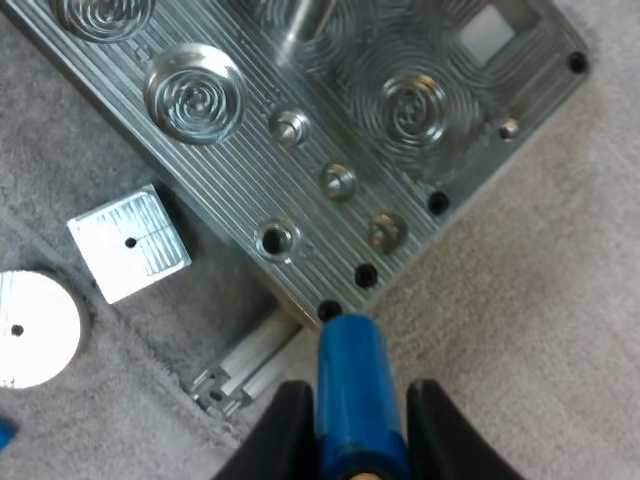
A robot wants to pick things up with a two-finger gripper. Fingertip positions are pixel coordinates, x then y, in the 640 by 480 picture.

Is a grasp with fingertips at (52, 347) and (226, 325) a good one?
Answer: No

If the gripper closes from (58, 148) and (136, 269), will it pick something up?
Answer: No

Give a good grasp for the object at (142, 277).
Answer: [[71, 274], [196, 215]]

